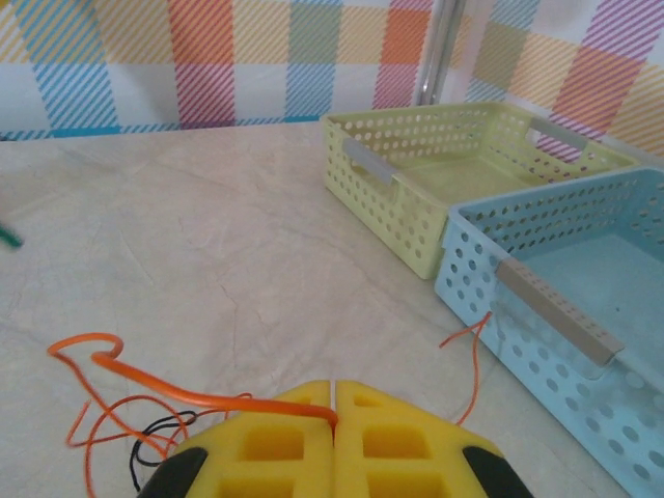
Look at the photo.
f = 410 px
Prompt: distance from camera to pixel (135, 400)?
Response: 24.7 cm

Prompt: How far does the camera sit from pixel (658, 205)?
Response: 41.7 cm

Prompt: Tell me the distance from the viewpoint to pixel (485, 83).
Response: 68.0 cm

